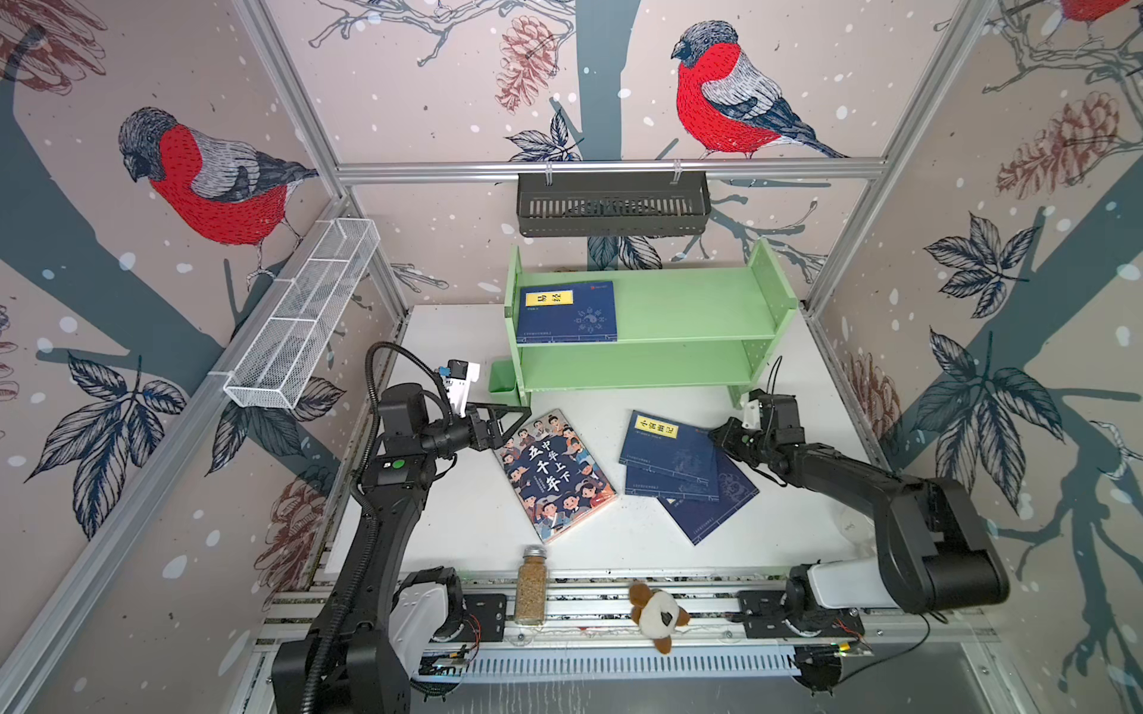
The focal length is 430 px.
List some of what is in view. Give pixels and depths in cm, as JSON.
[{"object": "white wire mesh tray", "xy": [300, 332], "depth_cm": 76.3}, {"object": "dark blue bottom book", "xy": [698, 518], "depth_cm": 84.5}, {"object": "brown white plush toy", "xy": [651, 608], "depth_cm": 72.5}, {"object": "illustrated Chinese history book", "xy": [561, 486], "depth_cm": 87.0}, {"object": "glass jar of grains", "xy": [532, 581], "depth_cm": 74.0}, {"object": "dark hanging perforated basket", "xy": [572, 203], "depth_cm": 107.7}]
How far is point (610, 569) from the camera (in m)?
0.81
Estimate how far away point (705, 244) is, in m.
1.13
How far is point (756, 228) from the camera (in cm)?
109.5
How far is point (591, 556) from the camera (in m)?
0.81
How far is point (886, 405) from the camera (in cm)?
96.8
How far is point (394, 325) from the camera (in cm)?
124.9
